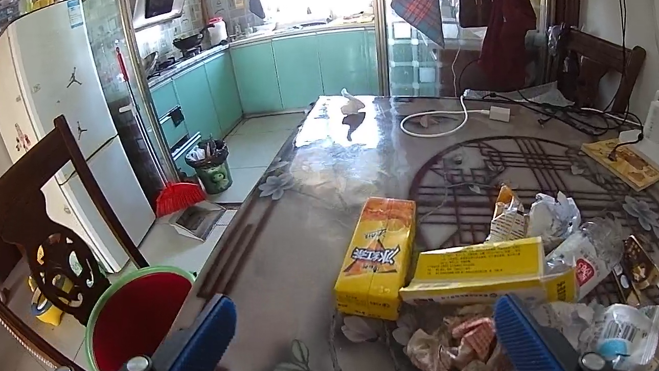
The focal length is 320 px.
- the yellow box at (375, 265) grasp width: 0.058 metres
- the yellow box at (375, 265) distance from lens: 0.278 metres
